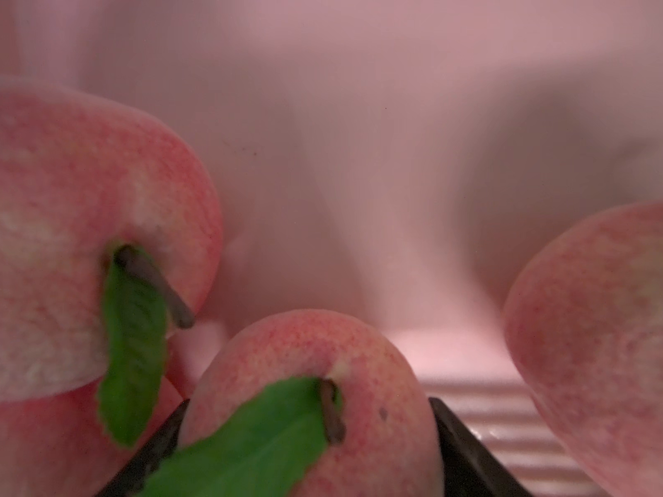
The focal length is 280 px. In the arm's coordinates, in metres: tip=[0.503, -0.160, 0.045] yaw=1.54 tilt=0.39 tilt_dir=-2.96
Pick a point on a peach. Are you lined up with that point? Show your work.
Peach: at (368, 387)
Going straight down, the gripper lands at: (315, 367)
Error right in the picture ≈ 0.016 m
Error up in the picture ≈ 0.021 m, after correcting for the viewing angle (in raw pixels, the point is below the landing spot)
Picture right, in the arm's axes = (cos(yaw), sin(yaw)) = (cos(1.54), sin(1.54)) = (0.031, 1.000)
Picture up, in the arm's axes = (-sin(yaw), cos(yaw)) = (-1.000, 0.031)
Move = error right × picture right + error up × picture up = 0.016 × (0.031, 1.000) + 0.021 × (-1.000, 0.031) = (-0.021, 0.017) m
Target = tip + move = (0.503, -0.160) + (-0.021, 0.017) = (0.482, -0.143) m
Length of the move = √((-0.021)² + 0.017²) = 0.027 m
Lined up (within 0.02 m)? 0.027 ≥ 0.02, so no
